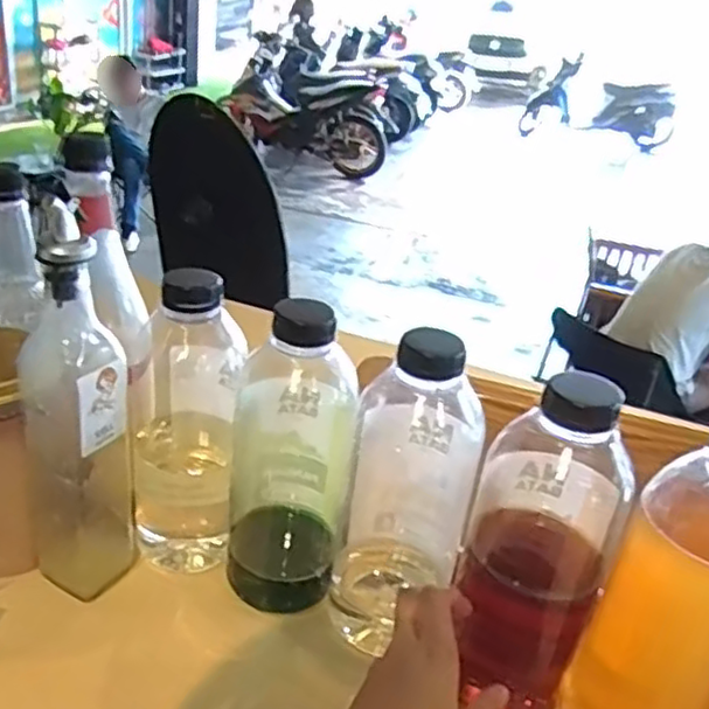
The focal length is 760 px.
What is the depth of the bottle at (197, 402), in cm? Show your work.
Edges: (199, 268), (164, 570)
Physical span ≈ 22.6 cm
Span in pixels = √((199 - 164)² + (570 - 268)²) = 304 px
Distance from the camera = focal length · physical span / span in pixels = 760 · 22.6 / 304 = 56.5 cm
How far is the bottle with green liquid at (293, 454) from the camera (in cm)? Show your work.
Edges: (307, 297), (275, 613)
Physical span ≈ 22.5 cm
Span in pixels = √((307 - 275)² + (613 - 297)²) = 318 px
Distance from the camera = focal length · physical span / span in pixels = 760 · 22.5 / 318 = 53.8 cm
